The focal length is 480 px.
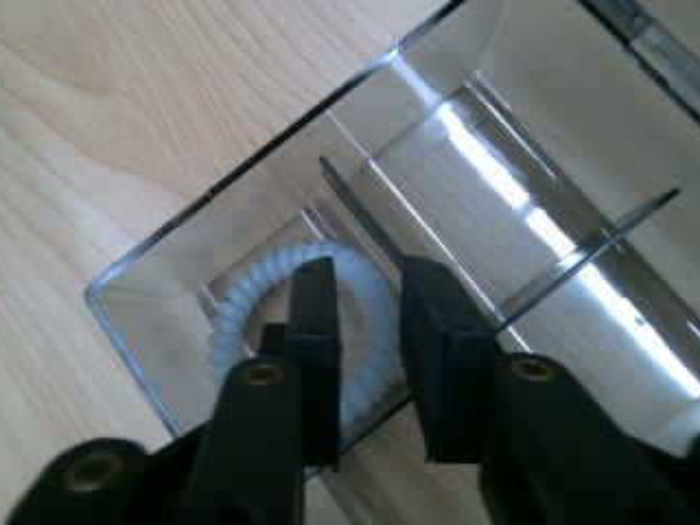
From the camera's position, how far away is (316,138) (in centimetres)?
11.1

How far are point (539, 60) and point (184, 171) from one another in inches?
4.45

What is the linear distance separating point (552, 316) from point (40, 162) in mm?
169

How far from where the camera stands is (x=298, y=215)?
0.142 m

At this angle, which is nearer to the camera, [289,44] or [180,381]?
[180,381]

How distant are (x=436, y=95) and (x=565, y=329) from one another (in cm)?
7.6

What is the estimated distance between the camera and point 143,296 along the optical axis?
12.1 cm

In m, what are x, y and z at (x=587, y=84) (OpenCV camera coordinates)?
(0.068, -0.051, 0.139)

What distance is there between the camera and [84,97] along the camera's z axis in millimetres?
157

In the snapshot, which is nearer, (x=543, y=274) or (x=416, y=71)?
(x=416, y=71)

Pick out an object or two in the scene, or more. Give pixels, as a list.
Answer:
- white spiral coil ring (241, 300)
- thin clear divider (587, 252)

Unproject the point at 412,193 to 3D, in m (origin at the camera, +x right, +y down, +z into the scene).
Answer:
(0.018, -0.021, 0.143)

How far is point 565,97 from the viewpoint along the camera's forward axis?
140mm

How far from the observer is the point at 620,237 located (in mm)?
136

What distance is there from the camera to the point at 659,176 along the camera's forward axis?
0.135m

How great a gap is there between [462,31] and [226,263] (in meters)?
0.086

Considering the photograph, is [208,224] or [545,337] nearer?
[208,224]

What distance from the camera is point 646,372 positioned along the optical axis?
0.132m
